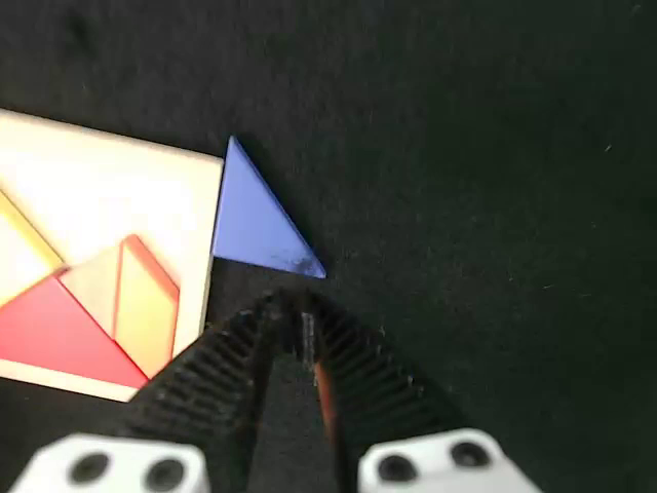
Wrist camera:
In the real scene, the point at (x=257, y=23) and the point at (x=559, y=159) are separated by 12.6 cm, point to point.
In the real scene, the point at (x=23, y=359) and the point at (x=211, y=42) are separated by 16.7 cm, point to point.
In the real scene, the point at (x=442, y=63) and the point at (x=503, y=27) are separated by 2.4 cm, point to point.
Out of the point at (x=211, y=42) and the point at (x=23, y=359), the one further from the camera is the point at (x=23, y=359).
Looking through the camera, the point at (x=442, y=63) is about 17.2 cm away.
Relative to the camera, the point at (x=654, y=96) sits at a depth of 17.4 cm.
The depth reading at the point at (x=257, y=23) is 16.8 cm.
